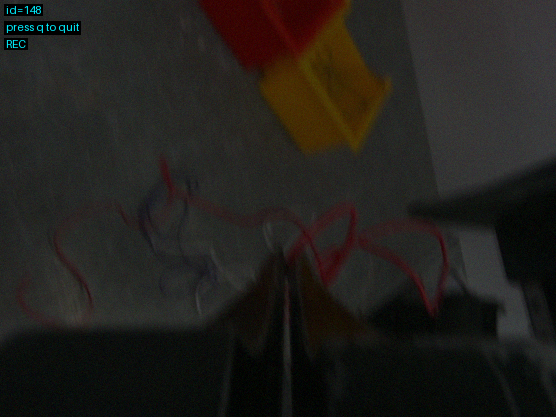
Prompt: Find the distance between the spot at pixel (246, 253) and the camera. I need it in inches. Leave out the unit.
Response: 16.5

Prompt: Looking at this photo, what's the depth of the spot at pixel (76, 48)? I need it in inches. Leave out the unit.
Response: 12.5

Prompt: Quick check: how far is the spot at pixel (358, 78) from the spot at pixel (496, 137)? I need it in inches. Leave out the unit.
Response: 13.5

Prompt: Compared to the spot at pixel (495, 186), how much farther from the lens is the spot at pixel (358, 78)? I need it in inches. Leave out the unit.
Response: 12.4

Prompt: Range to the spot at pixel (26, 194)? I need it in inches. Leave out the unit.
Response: 11.2

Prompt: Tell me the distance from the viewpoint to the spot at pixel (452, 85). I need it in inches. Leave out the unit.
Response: 29.0

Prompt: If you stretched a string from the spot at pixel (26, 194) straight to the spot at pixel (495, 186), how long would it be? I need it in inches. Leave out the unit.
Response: 12.0

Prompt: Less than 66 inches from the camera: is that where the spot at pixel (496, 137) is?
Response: yes

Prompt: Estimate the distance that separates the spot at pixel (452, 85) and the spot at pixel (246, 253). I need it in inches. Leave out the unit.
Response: 21.9

